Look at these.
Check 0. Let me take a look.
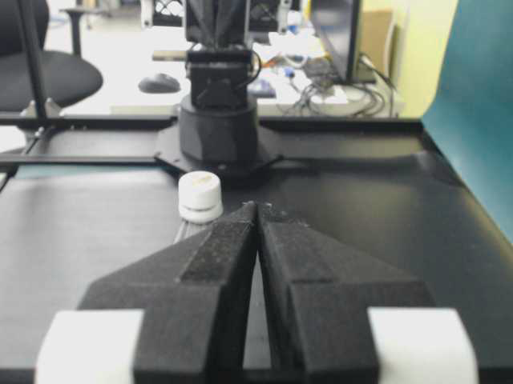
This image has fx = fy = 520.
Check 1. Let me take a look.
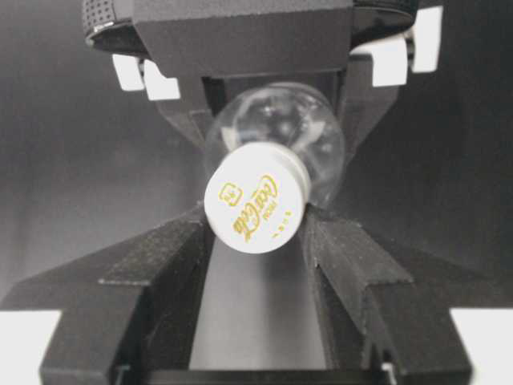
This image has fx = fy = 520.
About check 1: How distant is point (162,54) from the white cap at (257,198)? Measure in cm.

5.2 cm

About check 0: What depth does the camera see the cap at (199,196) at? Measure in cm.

38.1 cm

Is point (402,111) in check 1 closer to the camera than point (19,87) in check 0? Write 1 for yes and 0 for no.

1

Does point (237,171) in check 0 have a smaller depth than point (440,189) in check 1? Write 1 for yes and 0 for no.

0

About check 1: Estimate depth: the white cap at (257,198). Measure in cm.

14.9 cm

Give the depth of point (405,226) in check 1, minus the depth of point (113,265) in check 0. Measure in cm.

-26.8 cm

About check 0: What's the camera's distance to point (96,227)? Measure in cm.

69.7 cm

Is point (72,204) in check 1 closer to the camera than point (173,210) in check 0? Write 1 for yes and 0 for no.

1

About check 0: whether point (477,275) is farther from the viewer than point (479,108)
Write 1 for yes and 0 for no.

0

